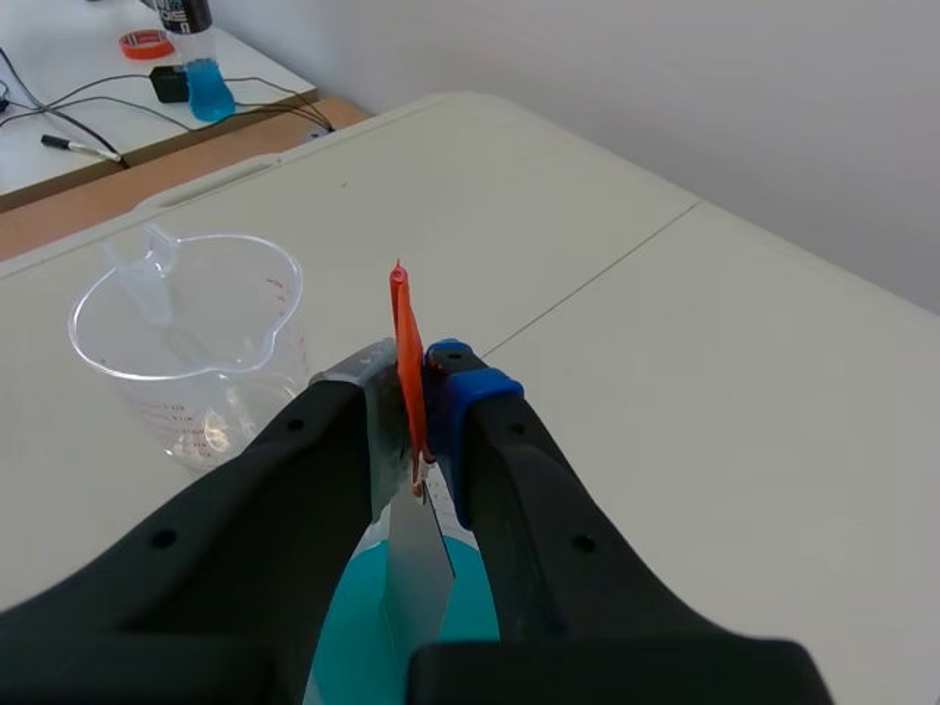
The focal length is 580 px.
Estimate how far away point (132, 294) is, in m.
0.263
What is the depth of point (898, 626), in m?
0.250
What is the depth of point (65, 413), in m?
0.302
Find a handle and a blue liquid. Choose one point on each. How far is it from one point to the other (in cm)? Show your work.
Handle: at (256, 165), depth ≈ 47.8 cm
Blue liquid: at (210, 96), depth ≈ 90.7 cm
Offset across the image ≈ 34.7 cm
Depth offset = 90.7 − 47.8 = 42.9 cm
Distance = √(offset across the image² + depth offset²) = √(34.7² + 42.9²) = 55.2 cm
